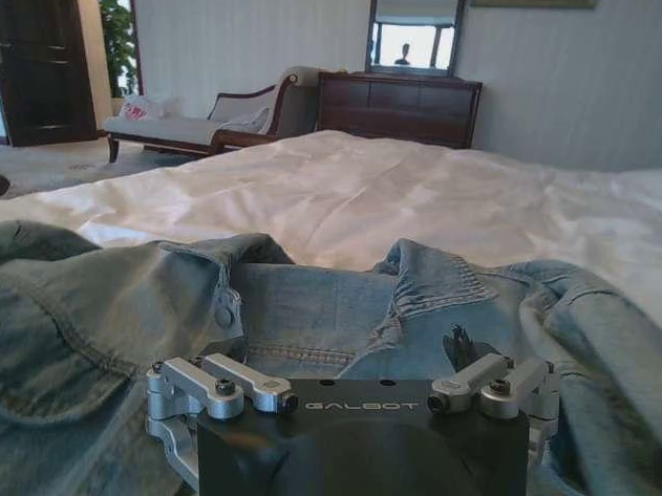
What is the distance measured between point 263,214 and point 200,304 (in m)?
0.327

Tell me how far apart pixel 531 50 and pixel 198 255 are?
3357mm

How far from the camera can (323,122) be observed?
3.156 meters

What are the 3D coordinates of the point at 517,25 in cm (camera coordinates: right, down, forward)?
(133.5, -159.3, 292.7)

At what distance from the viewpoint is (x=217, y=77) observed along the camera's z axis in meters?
3.843

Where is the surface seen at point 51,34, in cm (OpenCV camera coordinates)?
(-274.7, -210.9, 399.3)

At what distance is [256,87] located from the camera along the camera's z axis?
3.750m

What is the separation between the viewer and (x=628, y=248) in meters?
0.604

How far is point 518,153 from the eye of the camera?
3187 millimetres

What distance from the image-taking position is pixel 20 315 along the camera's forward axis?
0.838 feet

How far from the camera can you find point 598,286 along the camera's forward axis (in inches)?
11.19

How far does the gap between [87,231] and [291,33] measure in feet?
11.298

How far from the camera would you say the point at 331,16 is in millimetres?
3326

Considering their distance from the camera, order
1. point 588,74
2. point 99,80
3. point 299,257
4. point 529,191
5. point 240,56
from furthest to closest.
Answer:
point 99,80, point 240,56, point 588,74, point 529,191, point 299,257

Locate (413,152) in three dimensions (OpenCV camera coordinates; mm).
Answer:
(262, -303, 1304)

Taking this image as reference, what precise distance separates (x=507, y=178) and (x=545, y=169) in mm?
339

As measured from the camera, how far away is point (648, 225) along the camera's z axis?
0.673 m

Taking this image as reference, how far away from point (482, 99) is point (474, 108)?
485mm

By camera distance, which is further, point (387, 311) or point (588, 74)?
point (588, 74)

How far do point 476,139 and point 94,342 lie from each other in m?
3.401

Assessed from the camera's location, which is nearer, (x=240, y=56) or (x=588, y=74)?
(x=588, y=74)

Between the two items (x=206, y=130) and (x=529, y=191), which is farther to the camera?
(x=206, y=130)

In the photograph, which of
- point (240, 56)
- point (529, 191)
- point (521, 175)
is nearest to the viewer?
point (529, 191)
